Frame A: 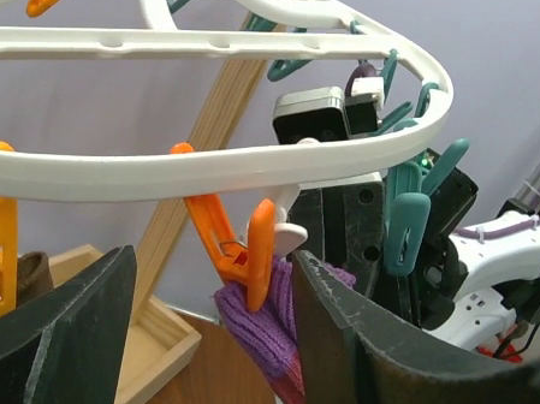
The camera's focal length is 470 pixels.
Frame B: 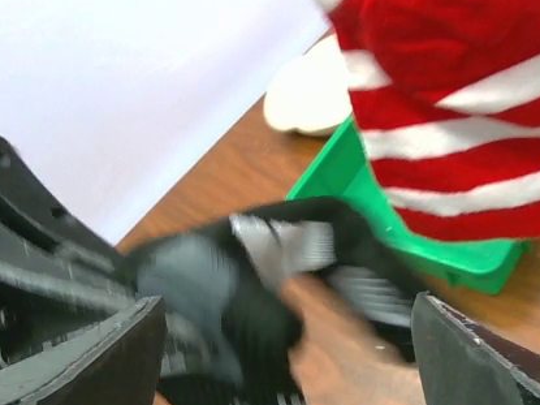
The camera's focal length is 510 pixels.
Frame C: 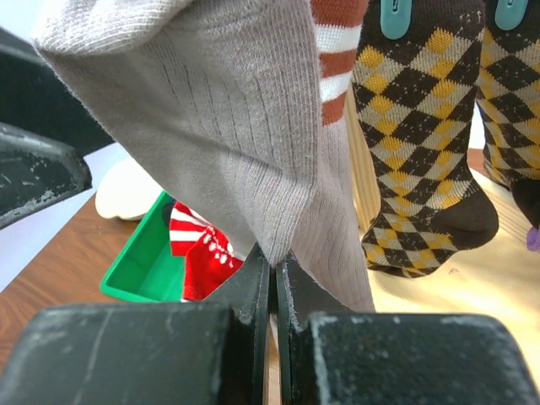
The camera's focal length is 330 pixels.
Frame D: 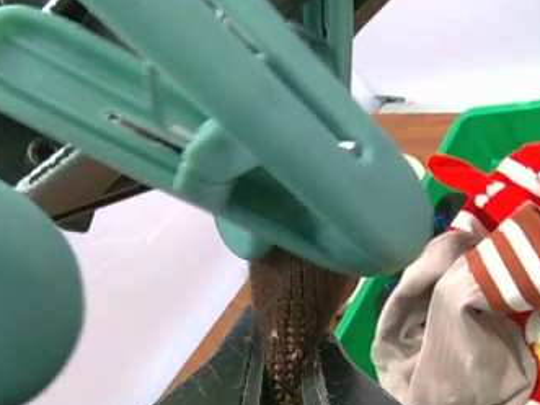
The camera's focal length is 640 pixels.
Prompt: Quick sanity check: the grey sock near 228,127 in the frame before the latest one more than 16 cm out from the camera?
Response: Nope

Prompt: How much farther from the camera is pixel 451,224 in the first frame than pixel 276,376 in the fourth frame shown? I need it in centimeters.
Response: 25.9 cm

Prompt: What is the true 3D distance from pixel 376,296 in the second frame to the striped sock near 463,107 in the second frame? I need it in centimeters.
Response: About 7.9 cm

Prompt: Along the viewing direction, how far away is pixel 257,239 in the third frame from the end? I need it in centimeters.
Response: About 17.7 cm

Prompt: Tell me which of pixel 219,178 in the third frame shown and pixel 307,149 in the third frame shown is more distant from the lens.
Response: Pixel 219,178 in the third frame shown

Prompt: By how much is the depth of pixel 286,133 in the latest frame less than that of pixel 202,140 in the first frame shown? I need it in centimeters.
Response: 51.5 cm

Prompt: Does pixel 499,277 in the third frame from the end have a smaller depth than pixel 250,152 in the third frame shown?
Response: Nope

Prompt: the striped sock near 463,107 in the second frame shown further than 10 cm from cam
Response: Yep

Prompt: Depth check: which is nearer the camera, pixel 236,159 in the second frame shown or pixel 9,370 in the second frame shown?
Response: Pixel 9,370 in the second frame shown

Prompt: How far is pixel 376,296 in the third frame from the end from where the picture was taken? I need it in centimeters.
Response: About 20.2 cm

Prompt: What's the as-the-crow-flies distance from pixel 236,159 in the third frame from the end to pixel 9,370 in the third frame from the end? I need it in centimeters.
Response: About 68.9 cm

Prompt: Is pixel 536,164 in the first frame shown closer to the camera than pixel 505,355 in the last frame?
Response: Nope

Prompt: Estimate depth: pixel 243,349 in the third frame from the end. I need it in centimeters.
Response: About 17.0 cm

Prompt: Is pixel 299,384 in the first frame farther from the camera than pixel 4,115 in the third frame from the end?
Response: Nope

